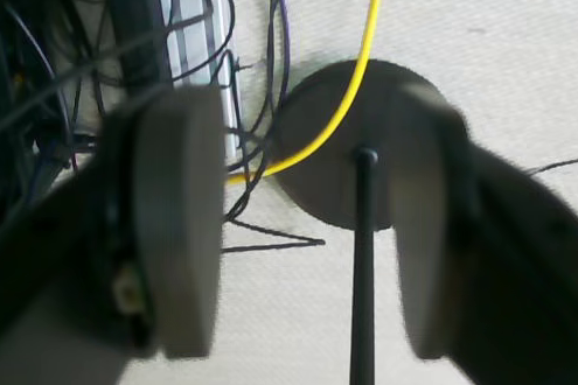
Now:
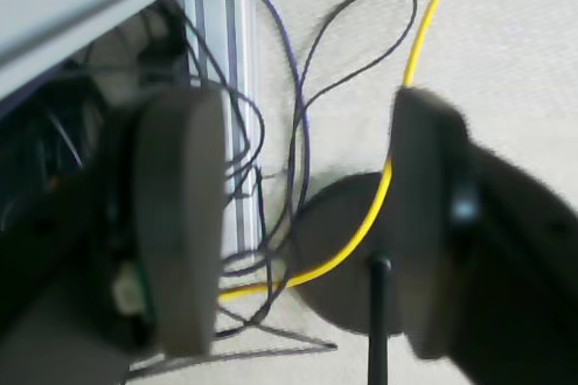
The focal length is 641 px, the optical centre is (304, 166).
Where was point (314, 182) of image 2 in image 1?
[295, 72]
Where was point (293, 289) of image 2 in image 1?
[273, 180]
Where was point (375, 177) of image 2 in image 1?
[354, 62]
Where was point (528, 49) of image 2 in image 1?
out of view
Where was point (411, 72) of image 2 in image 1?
out of view
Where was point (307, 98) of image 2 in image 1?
out of view
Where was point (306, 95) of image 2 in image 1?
out of view
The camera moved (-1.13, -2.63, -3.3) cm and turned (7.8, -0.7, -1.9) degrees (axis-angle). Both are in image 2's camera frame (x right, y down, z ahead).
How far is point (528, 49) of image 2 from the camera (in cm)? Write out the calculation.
Match in image 1: out of view, so can't triangulate
Estimated depth ≈ 65.8 cm
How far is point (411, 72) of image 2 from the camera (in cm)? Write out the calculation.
Match in image 1: out of view, so can't triangulate
Estimated depth ≈ 68.3 cm
